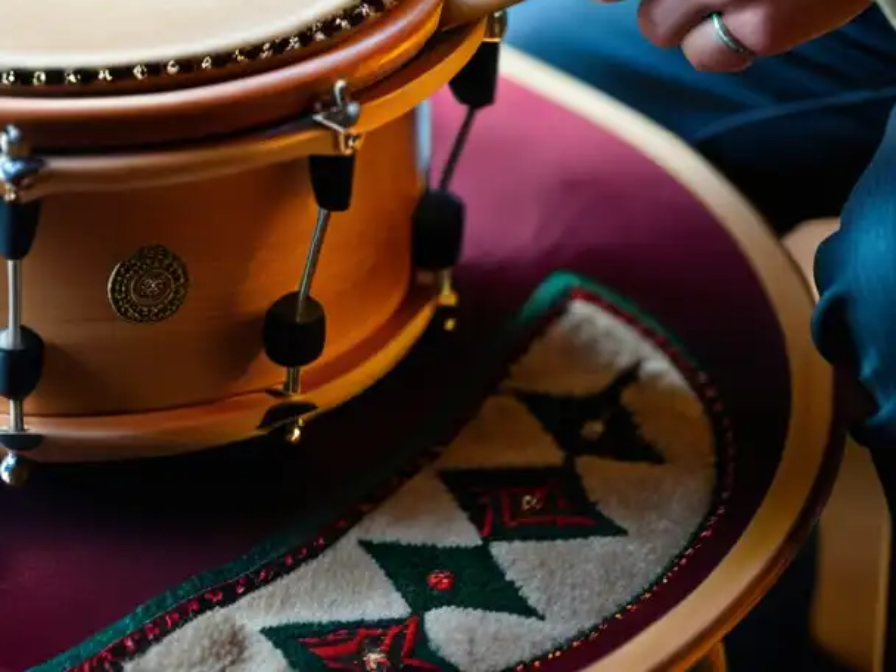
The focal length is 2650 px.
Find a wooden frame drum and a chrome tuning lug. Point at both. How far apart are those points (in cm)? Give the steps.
Wooden frame drum: at (37, 186), depth ≈ 104.1 cm
Chrome tuning lug: at (302, 305), depth ≈ 112.6 cm
Difference across the image ≈ 12.1 cm
Depth difference = 112.6 - 104.1 = 8.5 cm
Straight-line distance = √(difference across the image² + depth difference²) = √(12.1² + 8.5²) = 14.8 cm
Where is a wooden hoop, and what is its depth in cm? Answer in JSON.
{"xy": [64, 165], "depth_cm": 104.2}
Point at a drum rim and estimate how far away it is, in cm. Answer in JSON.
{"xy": [30, 111], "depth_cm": 104.1}
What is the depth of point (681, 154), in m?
1.455
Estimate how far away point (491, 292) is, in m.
1.345
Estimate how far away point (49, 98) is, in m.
1.052
